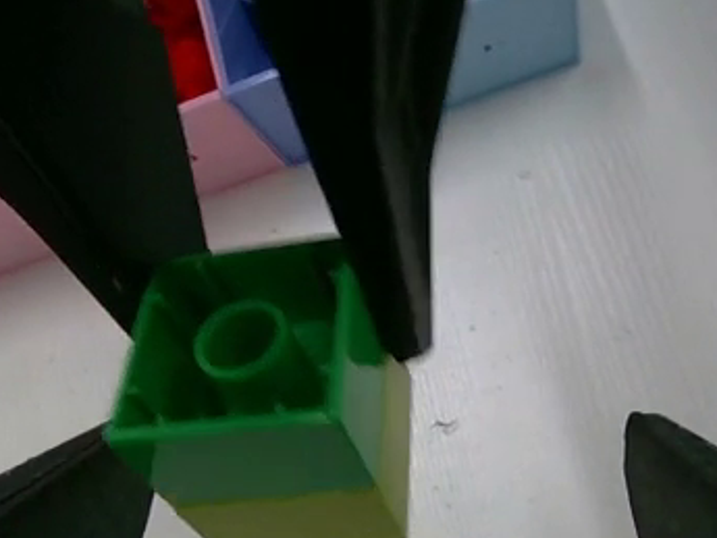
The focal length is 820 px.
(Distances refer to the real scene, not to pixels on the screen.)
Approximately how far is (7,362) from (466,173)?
0.252 metres

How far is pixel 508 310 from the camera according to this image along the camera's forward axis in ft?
1.177

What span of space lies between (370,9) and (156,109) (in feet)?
0.190

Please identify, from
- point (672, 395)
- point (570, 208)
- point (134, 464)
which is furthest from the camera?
point (570, 208)

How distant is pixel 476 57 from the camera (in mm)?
361

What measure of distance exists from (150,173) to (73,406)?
0.307m

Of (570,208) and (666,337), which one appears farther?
(570,208)

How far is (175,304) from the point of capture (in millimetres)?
124

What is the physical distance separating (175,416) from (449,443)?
9.75 inches

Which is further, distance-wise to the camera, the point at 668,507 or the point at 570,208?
the point at 570,208

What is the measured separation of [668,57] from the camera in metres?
0.372

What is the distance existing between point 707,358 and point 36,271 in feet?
1.095

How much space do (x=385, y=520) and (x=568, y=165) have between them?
27.8 centimetres

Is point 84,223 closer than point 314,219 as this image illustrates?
Yes

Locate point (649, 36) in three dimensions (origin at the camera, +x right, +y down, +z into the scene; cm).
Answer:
(13.5, -10.7, 37.8)

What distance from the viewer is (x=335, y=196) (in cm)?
11.0

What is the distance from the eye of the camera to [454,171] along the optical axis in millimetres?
386

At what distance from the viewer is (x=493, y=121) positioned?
0.388 metres

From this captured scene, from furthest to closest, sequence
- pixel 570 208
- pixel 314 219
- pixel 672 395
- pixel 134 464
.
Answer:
pixel 314 219, pixel 570 208, pixel 672 395, pixel 134 464

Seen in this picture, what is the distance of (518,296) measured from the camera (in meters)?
0.360

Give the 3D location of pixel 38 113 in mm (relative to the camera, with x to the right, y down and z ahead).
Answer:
(-41, -20, 109)

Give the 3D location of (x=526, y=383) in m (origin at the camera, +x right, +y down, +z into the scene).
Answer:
(0.073, 0.050, 0.347)

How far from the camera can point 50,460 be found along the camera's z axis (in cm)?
12.0
